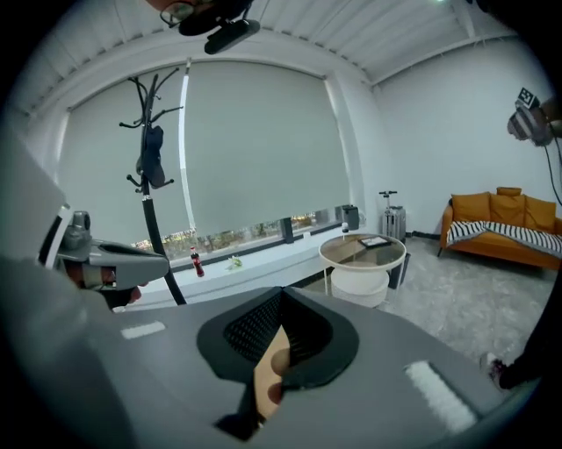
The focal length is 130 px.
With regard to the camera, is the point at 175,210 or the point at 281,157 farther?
the point at 281,157

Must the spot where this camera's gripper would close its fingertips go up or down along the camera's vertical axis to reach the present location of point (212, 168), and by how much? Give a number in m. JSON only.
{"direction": "up", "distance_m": 0.496}

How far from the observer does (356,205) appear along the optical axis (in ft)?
5.07

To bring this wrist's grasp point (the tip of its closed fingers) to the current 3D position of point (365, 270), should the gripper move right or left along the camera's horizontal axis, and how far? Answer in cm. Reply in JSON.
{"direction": "right", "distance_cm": 41.7}

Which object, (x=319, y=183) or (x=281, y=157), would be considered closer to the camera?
(x=281, y=157)

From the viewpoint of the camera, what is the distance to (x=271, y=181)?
3.845ft

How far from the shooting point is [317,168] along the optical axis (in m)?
1.36

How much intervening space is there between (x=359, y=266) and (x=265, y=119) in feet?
4.71

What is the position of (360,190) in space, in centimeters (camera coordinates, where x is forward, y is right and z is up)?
(144.8, 90.9, 38.5)

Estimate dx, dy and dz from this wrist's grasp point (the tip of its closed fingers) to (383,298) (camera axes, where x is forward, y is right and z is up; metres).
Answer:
(0.626, 0.702, -0.484)

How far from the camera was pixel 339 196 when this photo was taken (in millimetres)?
1512

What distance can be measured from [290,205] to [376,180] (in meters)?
1.24

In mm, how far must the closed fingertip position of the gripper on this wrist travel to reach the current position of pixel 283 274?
1051

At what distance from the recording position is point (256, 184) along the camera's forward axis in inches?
44.14

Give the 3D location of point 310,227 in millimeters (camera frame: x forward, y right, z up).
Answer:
(1592, 311, -60)

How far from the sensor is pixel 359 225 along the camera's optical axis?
149.9 cm

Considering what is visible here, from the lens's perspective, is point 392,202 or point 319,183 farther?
point 392,202

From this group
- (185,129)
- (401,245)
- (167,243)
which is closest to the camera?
(401,245)

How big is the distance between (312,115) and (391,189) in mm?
1576

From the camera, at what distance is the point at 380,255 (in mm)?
672

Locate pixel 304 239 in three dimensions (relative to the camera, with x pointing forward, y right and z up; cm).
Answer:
(141.4, 21.0, -18.6)

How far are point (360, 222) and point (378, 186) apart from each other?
574 millimetres

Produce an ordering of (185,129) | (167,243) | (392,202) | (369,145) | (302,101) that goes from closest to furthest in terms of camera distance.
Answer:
(185,129)
(167,243)
(302,101)
(369,145)
(392,202)

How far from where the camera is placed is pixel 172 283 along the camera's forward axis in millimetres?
495

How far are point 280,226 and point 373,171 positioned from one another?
1388 millimetres

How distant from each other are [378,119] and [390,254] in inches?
86.79

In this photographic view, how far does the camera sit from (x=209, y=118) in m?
0.90
